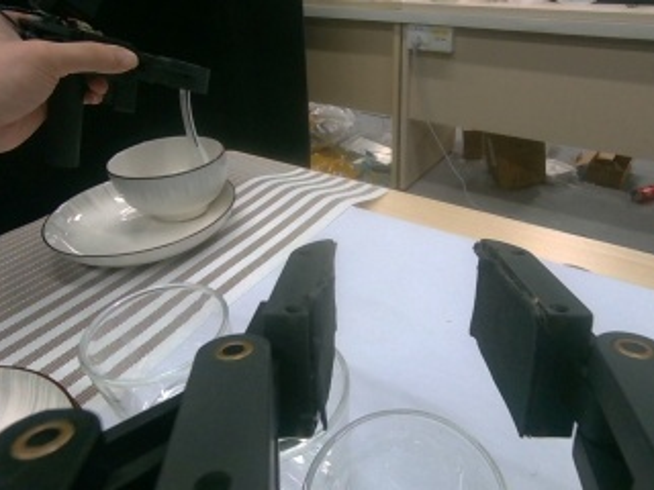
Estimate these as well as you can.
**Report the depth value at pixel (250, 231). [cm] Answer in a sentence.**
Pixel (250, 231) has a depth from the camera of 47.5 cm.

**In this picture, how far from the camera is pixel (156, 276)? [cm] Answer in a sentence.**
The camera sees pixel (156, 276) at a depth of 42.0 cm.

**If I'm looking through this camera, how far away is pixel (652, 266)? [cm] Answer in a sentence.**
Measured from the camera, pixel (652, 266) is 40.7 cm away.

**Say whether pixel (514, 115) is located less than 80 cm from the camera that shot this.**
nope

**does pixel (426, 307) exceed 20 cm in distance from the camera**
yep

